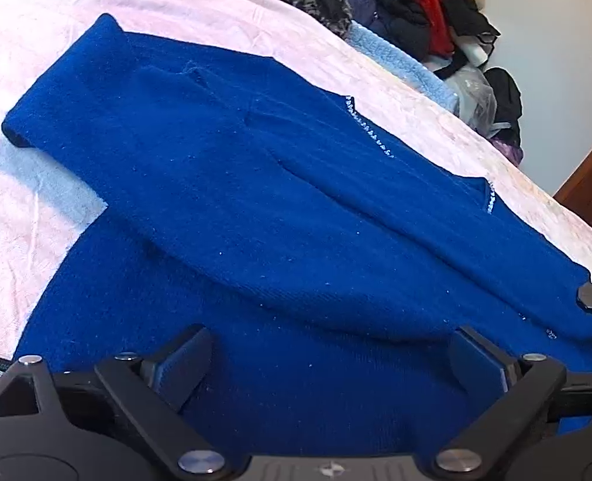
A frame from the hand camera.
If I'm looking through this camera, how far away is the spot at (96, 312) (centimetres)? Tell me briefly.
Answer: The camera is 13.6 centimeters from the spot at (96, 312).
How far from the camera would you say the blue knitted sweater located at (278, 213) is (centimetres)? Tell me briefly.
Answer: 21.7 centimeters from the camera.
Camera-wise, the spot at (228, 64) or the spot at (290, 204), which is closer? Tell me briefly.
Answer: The spot at (290, 204) sits closer.
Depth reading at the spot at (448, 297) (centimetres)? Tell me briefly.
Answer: About 24.6 centimeters from the camera.
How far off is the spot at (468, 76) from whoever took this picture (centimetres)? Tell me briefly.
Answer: Estimated at 171.7 centimeters.
